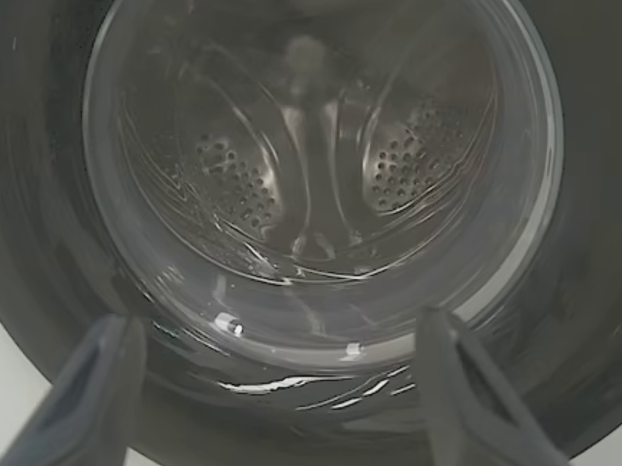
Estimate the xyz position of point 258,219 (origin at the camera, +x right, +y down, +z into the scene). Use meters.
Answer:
(-0.041, -0.009, 0.545)

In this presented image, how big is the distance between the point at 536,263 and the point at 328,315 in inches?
6.50

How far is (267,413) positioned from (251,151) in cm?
19.6

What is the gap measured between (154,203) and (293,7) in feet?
0.579

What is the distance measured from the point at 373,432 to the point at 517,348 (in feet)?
0.401

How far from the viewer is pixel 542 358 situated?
47.4 cm

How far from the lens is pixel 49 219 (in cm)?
47.3

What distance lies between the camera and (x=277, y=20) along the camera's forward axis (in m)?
0.468

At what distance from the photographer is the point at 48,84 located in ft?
1.480

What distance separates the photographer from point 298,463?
520 millimetres

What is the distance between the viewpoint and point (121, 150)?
1.660 ft

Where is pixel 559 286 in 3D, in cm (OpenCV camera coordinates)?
(16.3, 3.7, 46.7)

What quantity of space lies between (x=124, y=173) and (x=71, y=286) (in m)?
0.092

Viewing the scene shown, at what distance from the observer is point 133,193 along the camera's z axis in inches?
20.46

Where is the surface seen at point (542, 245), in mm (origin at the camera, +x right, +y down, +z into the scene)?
(152, 9, 467)

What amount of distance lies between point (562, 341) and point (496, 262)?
0.229ft

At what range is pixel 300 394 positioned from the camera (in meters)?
0.517

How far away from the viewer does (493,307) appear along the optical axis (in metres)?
0.496
